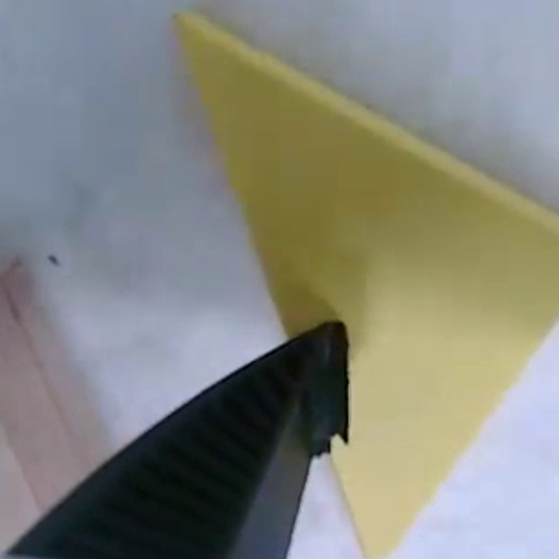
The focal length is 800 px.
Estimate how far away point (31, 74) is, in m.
0.106
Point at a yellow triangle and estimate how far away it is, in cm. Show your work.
Location: (384, 254)
Edge pixels: (271, 293), (530, 200)
Apparent span = sqrt((530 - 271)^2 + (293 - 200)^2) = 275 px
True span ≈ 4.1 cm
Depth = focal length * true span / apparent span = 800 * 4.1 / 275 = 11.9 cm
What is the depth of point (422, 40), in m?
0.108
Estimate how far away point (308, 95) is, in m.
0.108
